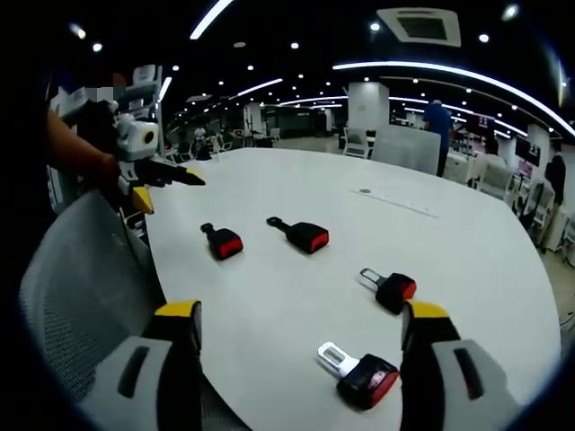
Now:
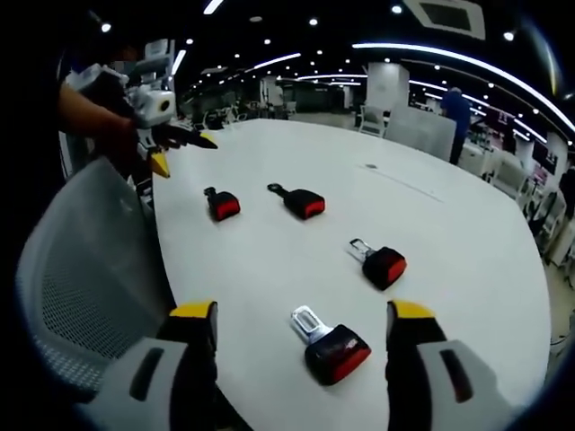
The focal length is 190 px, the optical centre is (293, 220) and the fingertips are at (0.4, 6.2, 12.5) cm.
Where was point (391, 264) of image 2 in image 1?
[403, 289]
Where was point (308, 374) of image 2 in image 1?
[343, 404]
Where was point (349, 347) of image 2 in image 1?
[379, 373]
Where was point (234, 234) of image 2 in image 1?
[239, 274]
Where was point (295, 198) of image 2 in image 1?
[298, 232]
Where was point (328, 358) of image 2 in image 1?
[361, 387]
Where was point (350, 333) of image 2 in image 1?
[379, 360]
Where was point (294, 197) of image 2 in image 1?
[296, 231]
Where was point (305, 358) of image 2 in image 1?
[338, 391]
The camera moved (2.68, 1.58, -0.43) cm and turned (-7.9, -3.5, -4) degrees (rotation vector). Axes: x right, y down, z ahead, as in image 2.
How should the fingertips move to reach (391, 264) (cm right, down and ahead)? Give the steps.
In image 1: (403, 289)
Lens distortion: too large to triangulate
Depth by eye ≈ 20.5 cm
Right of the camera ≈ 11.9 cm
Down from the camera ≈ 5.3 cm
From the fingertips = (right, down, depth) - fingertips = (11.9, 5.3, 20.5) - (0.4, 6.2, 12.5) = (11.5, -0.9, 8.0) cm
Between the fingers? no
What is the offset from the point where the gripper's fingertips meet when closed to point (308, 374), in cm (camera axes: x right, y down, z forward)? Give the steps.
In image 1: (343, 404)
Lens distortion: too large to triangulate
Depth by eye ≈ 13.2 cm
Right of the camera ≈ 1.4 cm
Down from the camera ≈ 14.2 cm
From the fingertips = (right, down, depth) - fingertips = (1.4, 14.2, 13.2) - (0.4, 6.2, 12.5) = (1.0, 8.0, 0.7) cm
Between the fingers? no
